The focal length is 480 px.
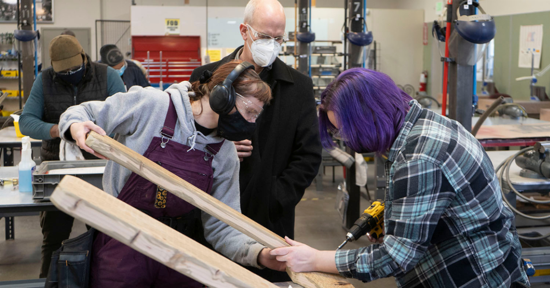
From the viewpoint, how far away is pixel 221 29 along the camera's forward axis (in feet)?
31.6

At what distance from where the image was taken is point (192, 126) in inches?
56.6

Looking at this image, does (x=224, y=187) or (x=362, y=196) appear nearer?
(x=224, y=187)

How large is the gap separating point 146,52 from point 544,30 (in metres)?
7.05

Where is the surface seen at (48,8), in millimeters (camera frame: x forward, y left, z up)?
(11023, 5211, 3116)

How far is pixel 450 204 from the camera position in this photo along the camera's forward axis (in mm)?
1146

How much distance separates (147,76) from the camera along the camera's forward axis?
8.82 metres

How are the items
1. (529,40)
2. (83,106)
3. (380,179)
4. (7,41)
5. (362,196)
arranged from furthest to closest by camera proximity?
(7,41) → (529,40) → (362,196) → (380,179) → (83,106)

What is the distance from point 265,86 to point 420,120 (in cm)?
48

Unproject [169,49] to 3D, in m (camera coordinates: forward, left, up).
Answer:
(9.56, 2.10, 1.89)

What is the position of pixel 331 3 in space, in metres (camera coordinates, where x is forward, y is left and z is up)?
(12.25, -1.45, 3.58)

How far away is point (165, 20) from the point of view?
9.43 meters

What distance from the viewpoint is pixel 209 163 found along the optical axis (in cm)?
146

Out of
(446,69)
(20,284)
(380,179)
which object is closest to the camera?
(20,284)

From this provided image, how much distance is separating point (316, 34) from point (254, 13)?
8.63 meters

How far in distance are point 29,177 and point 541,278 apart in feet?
9.43

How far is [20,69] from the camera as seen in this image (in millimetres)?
5730

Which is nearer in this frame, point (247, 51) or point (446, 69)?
point (247, 51)

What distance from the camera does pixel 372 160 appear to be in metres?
5.50

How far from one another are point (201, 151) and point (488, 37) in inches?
86.0

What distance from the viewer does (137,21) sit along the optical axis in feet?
30.7

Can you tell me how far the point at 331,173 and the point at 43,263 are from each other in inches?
194
